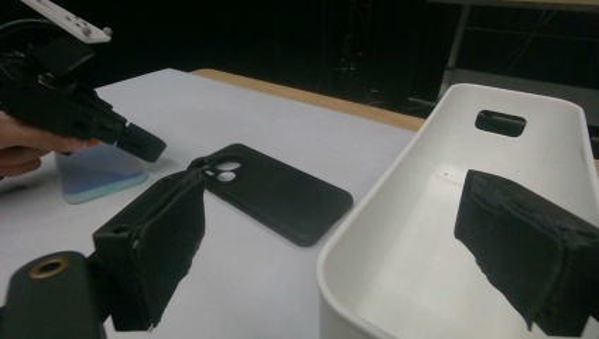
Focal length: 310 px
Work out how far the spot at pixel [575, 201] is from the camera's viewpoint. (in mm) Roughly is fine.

178 mm

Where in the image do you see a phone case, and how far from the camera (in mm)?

[283, 194], 285 mm

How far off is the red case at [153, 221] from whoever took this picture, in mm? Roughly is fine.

I can't answer that: there isn't a red case in the photo.

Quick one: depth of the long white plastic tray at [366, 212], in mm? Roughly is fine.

146 mm

